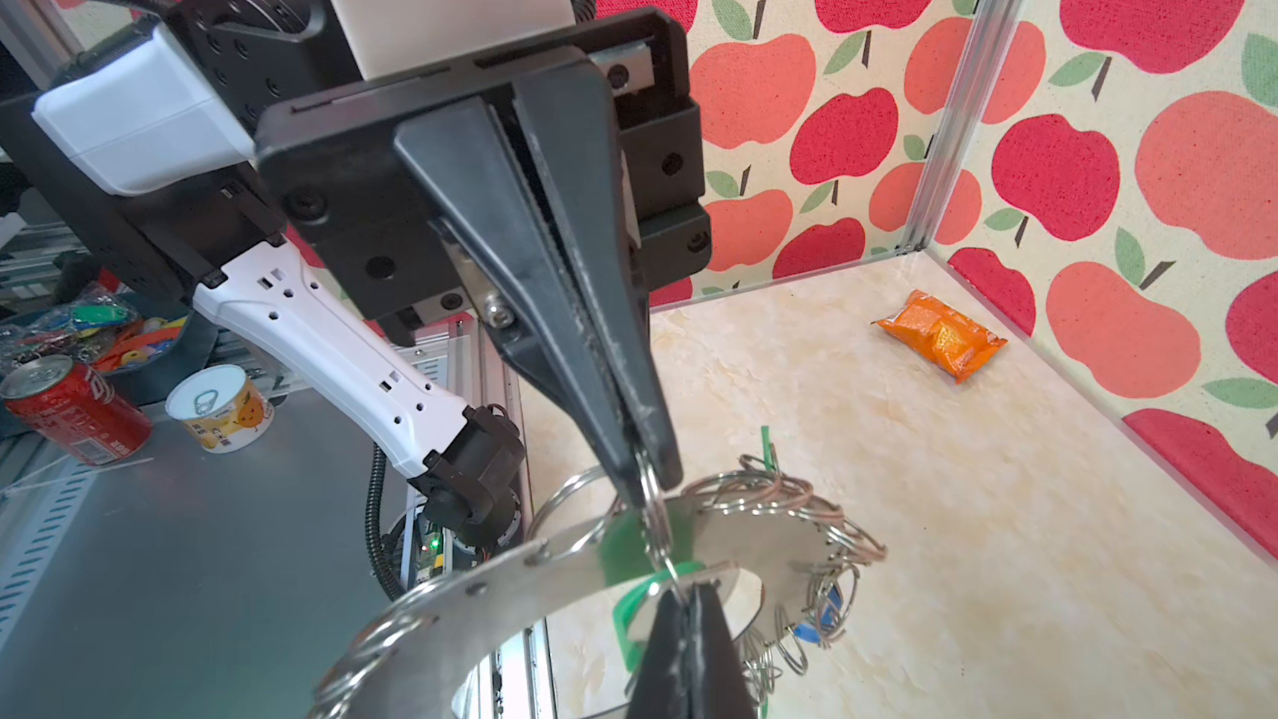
If each half of the frame held a separate inventory, which half's inventory, left or right, would contain the red can at (96,432)?
=> left
In which direction, right or left, would the orange packet at (929,326) travel across the frame if it were brought toward the middle?
=> left
